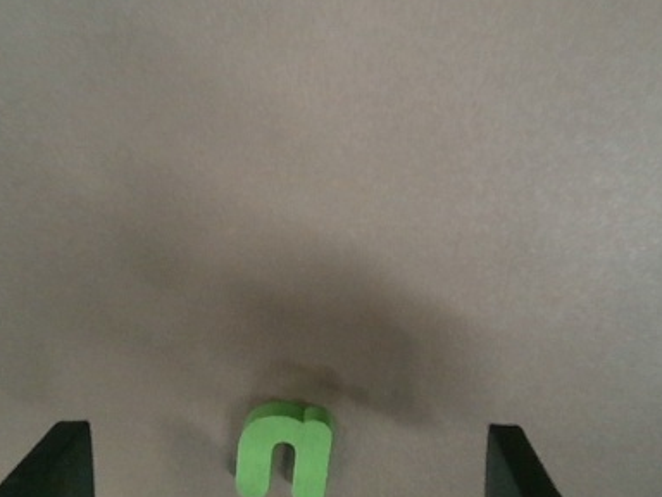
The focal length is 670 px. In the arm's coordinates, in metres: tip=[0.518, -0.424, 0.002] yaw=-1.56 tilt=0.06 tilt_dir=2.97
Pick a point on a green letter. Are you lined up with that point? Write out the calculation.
Green letter: pixel (281, 421)
Where the gripper would land: (290, 456)
Gap right in the image ~ -0.002 m
Gap up in the image ~ 0.009 m
Image right, in the arm's axes = (cos(yaw), sin(yaw)) = (cos(-1.56), sin(-1.56)) = (0.011, -1.000)
Image up, in the arm's axes = (-sin(yaw), cos(yaw)) = (1.000, 0.011)
Move = gap right * image right + gap up * image up = -0.002 * (0.011, -1.000) + 0.009 * (1.000, 0.011) = (0.009, 0.002) m
New position = tip + move = (0.518, -0.424) + (0.009, 0.002) = (0.527, -0.422) m
Length of the move = sqrt(0.009**2 + 0.002**2) = 0.009 m
Lined up (within 0.02 m)? 0.009 < 0.02, so yes
